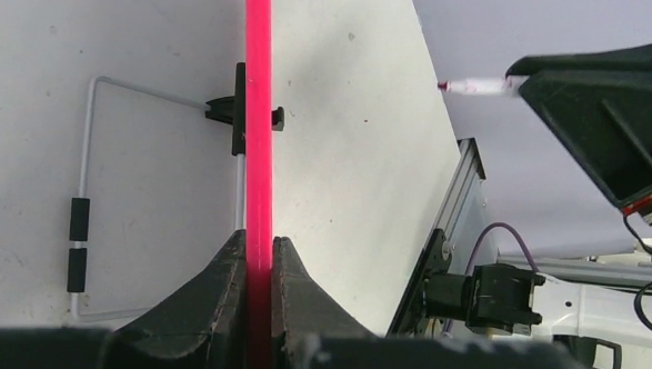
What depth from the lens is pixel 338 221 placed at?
0.525 metres

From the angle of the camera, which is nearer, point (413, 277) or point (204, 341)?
point (204, 341)

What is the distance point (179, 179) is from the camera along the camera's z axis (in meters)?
0.346

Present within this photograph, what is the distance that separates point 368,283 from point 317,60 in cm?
26.6

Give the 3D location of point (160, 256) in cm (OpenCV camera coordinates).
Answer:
(-11.8, 5.1, 33.1)

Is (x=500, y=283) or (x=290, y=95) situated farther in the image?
(x=500, y=283)

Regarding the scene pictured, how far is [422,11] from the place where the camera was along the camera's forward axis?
75.0 centimetres

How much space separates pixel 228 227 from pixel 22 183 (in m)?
0.165

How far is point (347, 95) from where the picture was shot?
541mm

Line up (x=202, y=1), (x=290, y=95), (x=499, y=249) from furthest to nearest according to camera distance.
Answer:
(x=499, y=249) > (x=290, y=95) > (x=202, y=1)

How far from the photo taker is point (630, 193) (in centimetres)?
24.8

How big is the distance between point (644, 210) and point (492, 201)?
28.35 inches

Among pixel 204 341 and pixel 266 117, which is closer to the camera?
pixel 204 341

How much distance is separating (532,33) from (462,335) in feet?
1.434

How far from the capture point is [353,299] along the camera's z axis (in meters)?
0.551

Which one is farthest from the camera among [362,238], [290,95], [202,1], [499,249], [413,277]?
[499,249]

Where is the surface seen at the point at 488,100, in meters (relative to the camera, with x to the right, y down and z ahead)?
(0.261, -0.136, 0.809)

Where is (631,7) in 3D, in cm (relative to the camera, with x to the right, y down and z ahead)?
(37.6, -21.9, 63.0)

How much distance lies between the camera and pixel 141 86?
319 mm

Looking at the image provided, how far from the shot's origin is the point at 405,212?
66.7 centimetres

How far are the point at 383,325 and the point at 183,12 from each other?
438 millimetres

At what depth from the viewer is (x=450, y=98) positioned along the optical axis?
83.5 cm

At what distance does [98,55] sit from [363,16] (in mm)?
357
